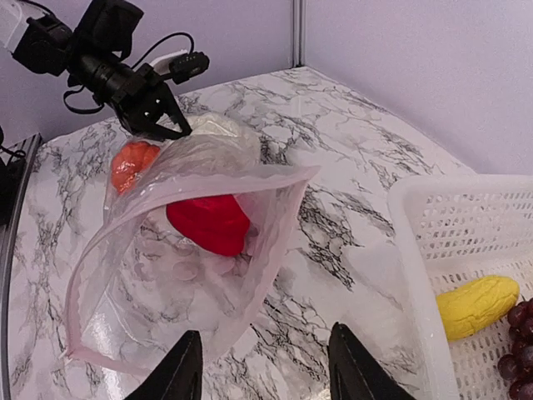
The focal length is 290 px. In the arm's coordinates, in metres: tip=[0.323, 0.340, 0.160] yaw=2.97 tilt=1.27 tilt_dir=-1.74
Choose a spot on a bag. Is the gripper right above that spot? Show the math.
Bag: at (145, 285)
Going straight down, the gripper lands at: (265, 395)
Gap right in the image ≈ -0.123 m
Gap up in the image ≈ 0.107 m
Image right, in the arm's axes = (cos(yaw), sin(yaw)) = (cos(2.97), sin(2.97)) = (-0.985, 0.171)
Image up, in the arm's axes = (-sin(yaw), cos(yaw)) = (-0.171, -0.985)
Move = gap right × image right + gap up × image up = -0.123 × (-0.985, 0.171) + 0.107 × (-0.171, -0.985) = (0.103, -0.126) m
Target = tip + move = (0.323, 0.340) + (0.103, -0.126) = (0.426, 0.214) m
Distance to move = √(0.103² + (-0.126)²) = 0.163 m
Lined up (within 0.02 m)? 0.163 ≥ 0.02, so no
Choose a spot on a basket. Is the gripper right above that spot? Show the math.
Basket: at (463, 228)
Going straight down, the gripper lands at: (265, 395)
Gap right in the image ≈ 0.206 m
Gap up in the image ≈ 0.118 m
Image right, in the arm's axes = (cos(yaw), sin(yaw)) = (cos(2.97), sin(2.97)) = (-0.985, 0.171)
Image up, in the arm's axes = (-sin(yaw), cos(yaw)) = (-0.171, -0.985)
Move = gap right × image right + gap up × image up = 0.206 × (-0.985, 0.171) + 0.118 × (-0.171, -0.985) = (-0.223, -0.081) m
Target = tip + move = (0.323, 0.340) + (-0.223, -0.081) = (0.100, 0.259) m
Distance to move = √((-0.223)² + (-0.081)²) = 0.237 m
Lined up (within 0.02 m)? 0.237 ≥ 0.02, so no
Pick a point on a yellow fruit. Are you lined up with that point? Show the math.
Yellow fruit: at (476, 304)
Going straight down, the gripper lands at: (265, 395)
Gap right in the image ≈ 0.183 m
Gap up in the image ≈ 0.037 m
Image right, in the arm's axes = (cos(yaw), sin(yaw)) = (cos(2.97), sin(2.97)) = (-0.985, 0.171)
Image up, in the arm's axes = (-sin(yaw), cos(yaw)) = (-0.171, -0.985)
Move = gap right × image right + gap up × image up = 0.183 × (-0.985, 0.171) + 0.037 × (-0.171, -0.985) = (-0.187, -0.005) m
Target = tip + move = (0.323, 0.340) + (-0.187, -0.005) = (0.136, 0.335) m
Distance to move = √((-0.187)² + (-0.005)²) = 0.187 m
Lined up (within 0.02 m)? 0.187 ≥ 0.02, so no
